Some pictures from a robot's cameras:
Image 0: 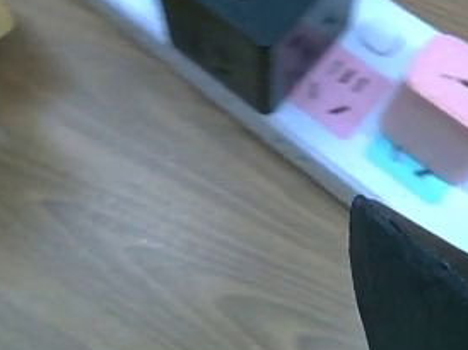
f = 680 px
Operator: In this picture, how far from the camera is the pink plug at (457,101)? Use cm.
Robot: The z-distance from the camera to the pink plug at (457,101) is 23.2 centimeters.
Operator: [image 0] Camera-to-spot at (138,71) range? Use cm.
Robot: The camera is separated from the spot at (138,71) by 31.9 centimeters.
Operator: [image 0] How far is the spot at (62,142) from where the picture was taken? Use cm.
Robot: In camera coordinates, the spot at (62,142) has a depth of 31.0 centimeters.
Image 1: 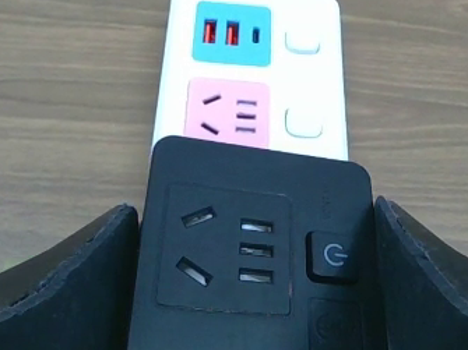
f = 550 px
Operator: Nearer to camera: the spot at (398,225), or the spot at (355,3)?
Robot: Depth-wise, of the spot at (398,225) and the spot at (355,3), the nearer is the spot at (398,225).
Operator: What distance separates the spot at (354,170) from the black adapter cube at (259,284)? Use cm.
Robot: Between the spot at (354,170) and the black adapter cube at (259,284), the distance is 4.0 centimeters.
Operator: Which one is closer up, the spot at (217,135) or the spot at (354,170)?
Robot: Comparing how far the spot at (217,135) and the spot at (354,170) are from the camera, the nearer is the spot at (354,170).
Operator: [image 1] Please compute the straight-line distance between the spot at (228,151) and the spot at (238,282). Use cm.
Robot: A straight line from the spot at (228,151) to the spot at (238,282) would be 3.2 centimeters long.
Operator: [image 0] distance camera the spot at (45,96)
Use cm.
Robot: Seen from the camera, the spot at (45,96) lies at a depth of 31.7 centimeters.
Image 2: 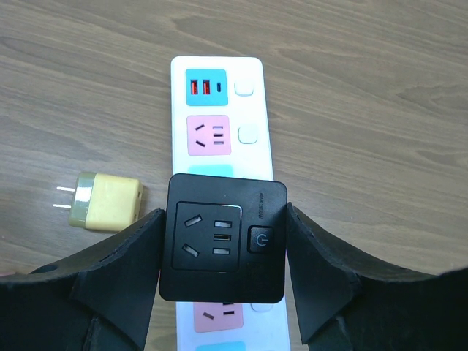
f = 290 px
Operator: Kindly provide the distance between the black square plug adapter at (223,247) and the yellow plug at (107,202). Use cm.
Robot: The black square plug adapter at (223,247) and the yellow plug at (107,202) are 11.7 centimeters apart.
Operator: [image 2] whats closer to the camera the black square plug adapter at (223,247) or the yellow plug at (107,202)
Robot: Between the black square plug adapter at (223,247) and the yellow plug at (107,202), the lens is nearest to the black square plug adapter.
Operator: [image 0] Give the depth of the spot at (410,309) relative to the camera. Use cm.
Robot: In camera coordinates, the spot at (410,309) has a depth of 11.4 centimeters.
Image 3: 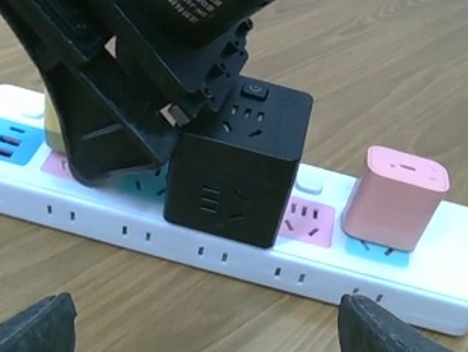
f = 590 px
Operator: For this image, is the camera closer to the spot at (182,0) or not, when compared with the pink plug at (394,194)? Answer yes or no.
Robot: yes
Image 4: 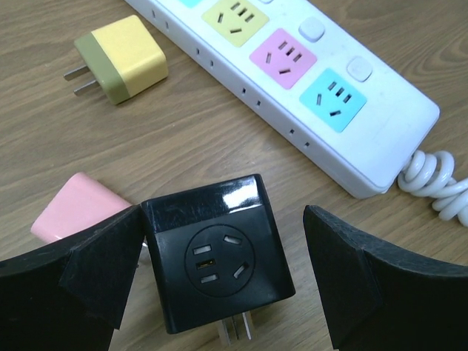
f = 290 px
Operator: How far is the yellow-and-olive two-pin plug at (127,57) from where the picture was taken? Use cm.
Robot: The yellow-and-olive two-pin plug at (127,57) has a depth from the camera of 17.9 centimeters.
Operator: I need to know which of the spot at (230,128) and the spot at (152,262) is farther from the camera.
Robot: Looking at the spot at (230,128) and the spot at (152,262), the one further back is the spot at (230,128).
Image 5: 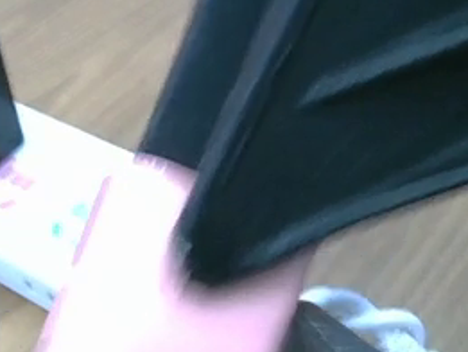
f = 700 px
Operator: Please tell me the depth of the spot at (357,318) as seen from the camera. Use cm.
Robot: As far as I can tell, the spot at (357,318) is 26.4 centimeters from the camera.
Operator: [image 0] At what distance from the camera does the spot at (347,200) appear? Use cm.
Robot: The z-distance from the camera to the spot at (347,200) is 29.0 centimeters.
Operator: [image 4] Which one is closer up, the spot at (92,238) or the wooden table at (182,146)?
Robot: Out of the spot at (92,238) and the wooden table at (182,146), closest to the camera is the spot at (92,238).
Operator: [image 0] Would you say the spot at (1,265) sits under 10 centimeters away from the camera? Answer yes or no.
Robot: no
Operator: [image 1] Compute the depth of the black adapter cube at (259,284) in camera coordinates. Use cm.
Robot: Looking through the camera, the black adapter cube at (259,284) is about 12.1 centimeters away.
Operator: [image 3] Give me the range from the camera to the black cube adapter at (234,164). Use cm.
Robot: The z-distance from the camera to the black cube adapter at (234,164) is 27.2 centimeters.
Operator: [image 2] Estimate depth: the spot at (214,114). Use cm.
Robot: The spot at (214,114) lies at roughly 23.2 centimeters from the camera.
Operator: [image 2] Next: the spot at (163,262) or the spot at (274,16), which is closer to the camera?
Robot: In the depth comparison of the spot at (163,262) and the spot at (274,16), the closer one is the spot at (163,262).
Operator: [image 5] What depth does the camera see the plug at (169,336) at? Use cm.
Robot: The z-distance from the camera to the plug at (169,336) is 11.9 centimeters.
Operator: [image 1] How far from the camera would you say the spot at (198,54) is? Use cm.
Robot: The camera is separated from the spot at (198,54) by 21.3 centimeters.
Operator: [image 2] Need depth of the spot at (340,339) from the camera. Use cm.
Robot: The scene depth at the spot at (340,339) is 7.3 centimeters.
